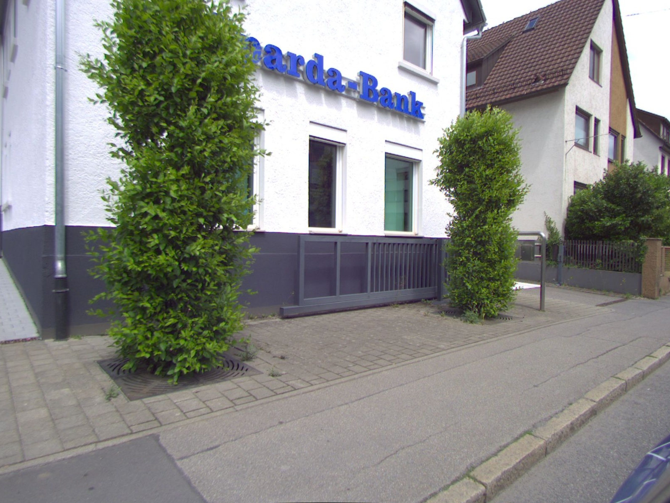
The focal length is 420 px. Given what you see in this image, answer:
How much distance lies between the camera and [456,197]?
7794mm

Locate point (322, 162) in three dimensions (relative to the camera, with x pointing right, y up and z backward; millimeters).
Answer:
(-325, 2264, -10900)

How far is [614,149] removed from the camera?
19305 mm

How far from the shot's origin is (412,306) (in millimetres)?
8486

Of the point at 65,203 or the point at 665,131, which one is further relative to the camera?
the point at 665,131

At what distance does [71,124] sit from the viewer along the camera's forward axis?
511 centimetres

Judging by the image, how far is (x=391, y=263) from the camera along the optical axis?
9.09 meters

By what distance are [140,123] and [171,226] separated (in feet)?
3.18

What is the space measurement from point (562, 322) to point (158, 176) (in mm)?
7098

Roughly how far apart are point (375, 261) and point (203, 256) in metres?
5.28

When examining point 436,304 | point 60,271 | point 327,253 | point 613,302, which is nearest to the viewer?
point 60,271

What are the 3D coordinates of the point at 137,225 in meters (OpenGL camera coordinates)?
(-1.79, 0.23, -3.75)

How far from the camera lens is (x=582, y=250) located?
566 inches

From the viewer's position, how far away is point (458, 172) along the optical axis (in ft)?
26.2

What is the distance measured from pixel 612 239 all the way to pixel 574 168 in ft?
10.3

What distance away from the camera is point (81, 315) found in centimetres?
517

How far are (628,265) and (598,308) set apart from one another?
4.97m

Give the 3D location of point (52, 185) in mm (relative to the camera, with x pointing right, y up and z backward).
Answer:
(-3448, 774, -5009)

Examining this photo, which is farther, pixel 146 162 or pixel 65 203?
pixel 65 203

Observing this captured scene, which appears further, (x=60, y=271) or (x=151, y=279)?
(x=60, y=271)

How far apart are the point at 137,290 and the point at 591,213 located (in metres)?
15.1

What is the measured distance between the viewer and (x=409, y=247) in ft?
31.1

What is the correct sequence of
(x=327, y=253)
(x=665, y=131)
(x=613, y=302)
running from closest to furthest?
(x=327, y=253), (x=613, y=302), (x=665, y=131)
